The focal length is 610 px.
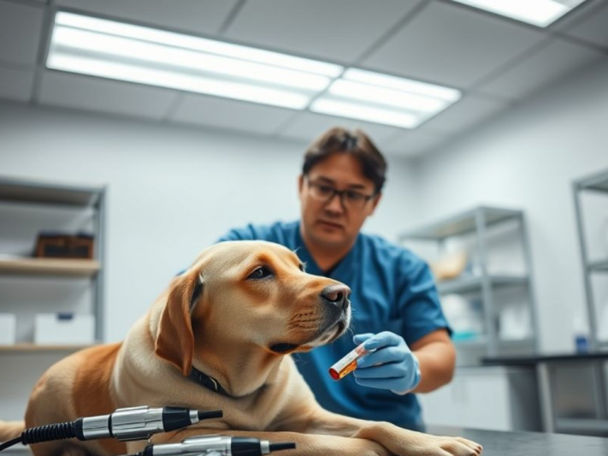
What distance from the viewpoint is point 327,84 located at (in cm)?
325

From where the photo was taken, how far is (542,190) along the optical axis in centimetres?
352

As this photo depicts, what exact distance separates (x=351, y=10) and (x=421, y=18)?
0.32 meters

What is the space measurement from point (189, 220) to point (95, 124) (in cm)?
78

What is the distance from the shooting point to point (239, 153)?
399 centimetres

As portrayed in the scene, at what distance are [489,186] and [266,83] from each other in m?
1.63

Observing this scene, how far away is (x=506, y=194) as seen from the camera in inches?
149

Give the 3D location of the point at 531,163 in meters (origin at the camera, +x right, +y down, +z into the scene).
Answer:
(1.34, -0.38, 3.58)

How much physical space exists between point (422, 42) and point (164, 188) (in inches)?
70.0

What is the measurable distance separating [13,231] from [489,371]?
2591mm

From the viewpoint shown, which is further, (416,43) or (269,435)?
(416,43)

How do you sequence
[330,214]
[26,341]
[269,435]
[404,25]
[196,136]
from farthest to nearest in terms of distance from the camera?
[196,136], [26,341], [404,25], [330,214], [269,435]

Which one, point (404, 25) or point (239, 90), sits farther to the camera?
point (239, 90)

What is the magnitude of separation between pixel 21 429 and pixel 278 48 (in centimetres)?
220

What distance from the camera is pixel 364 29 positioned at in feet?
8.88

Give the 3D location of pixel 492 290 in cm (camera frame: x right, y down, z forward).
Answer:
(117, 39, 377)

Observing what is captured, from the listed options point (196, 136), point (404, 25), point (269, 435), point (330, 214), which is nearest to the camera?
point (269, 435)

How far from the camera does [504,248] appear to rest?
3794 millimetres

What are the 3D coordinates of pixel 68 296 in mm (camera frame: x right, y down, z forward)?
(-1274, 371, 3326)

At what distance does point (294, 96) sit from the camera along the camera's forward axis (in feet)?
11.2

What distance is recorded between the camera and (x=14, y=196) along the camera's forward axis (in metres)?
3.16

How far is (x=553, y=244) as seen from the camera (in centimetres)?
344
